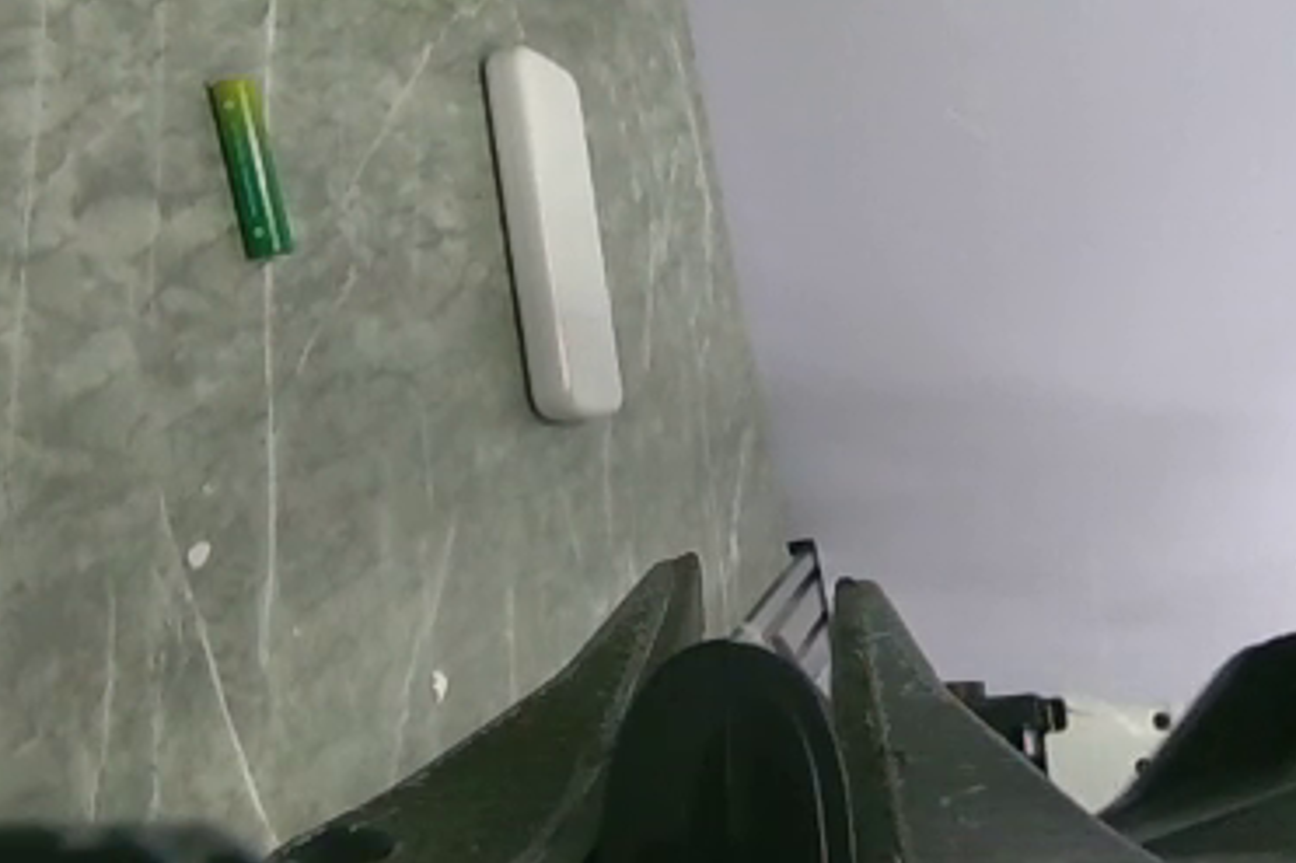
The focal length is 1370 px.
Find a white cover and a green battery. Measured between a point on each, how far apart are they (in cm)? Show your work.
White cover: pixel (550, 232), depth ≈ 48.4 cm
Green battery: pixel (249, 169), depth ≈ 33.1 cm
Gap across the image ≈ 4.3 cm
Depth gap = 48.4 - 33.1 = 15.3 cm
Distance = √(gap across the image² + depth gap²) = √(4.3² + 15.3²) = 15.9 cm
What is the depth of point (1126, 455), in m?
0.811
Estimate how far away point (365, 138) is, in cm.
39.8
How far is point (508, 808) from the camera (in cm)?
8.3
